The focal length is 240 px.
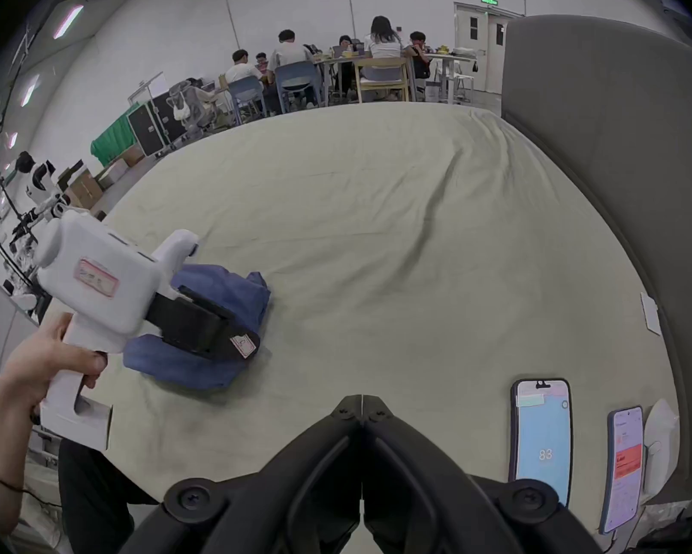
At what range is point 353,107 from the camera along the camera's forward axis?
3.241 ft

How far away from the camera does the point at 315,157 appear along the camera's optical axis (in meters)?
0.610

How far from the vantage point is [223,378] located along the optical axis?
241 millimetres

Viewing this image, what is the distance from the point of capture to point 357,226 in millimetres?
399

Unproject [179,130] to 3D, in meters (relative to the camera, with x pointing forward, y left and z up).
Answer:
(3.951, 3.630, 3.254)

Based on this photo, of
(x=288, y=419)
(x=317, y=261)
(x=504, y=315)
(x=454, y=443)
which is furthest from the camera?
(x=317, y=261)

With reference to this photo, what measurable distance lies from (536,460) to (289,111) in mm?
3550

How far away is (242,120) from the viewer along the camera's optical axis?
11.029 feet

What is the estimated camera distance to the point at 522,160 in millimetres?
507

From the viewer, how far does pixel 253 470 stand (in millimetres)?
193

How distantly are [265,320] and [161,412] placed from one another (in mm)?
210

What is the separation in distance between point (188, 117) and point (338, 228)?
12.622 feet

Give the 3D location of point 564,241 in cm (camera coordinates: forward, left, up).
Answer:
(31.8, -38.8, 7.4)

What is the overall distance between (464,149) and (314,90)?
2.847 metres

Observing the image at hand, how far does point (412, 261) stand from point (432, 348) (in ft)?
0.433

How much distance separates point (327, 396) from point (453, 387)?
134 millimetres

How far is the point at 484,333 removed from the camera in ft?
0.827

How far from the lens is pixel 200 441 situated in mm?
216

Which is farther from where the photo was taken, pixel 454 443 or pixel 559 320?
pixel 559 320

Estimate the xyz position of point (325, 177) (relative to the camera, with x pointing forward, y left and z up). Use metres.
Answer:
(0.526, 0.047, 0.226)

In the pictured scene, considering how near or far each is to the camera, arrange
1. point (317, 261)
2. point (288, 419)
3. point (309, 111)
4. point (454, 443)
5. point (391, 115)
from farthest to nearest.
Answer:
1. point (309, 111)
2. point (391, 115)
3. point (317, 261)
4. point (288, 419)
5. point (454, 443)

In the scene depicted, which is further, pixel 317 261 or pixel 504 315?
pixel 317 261
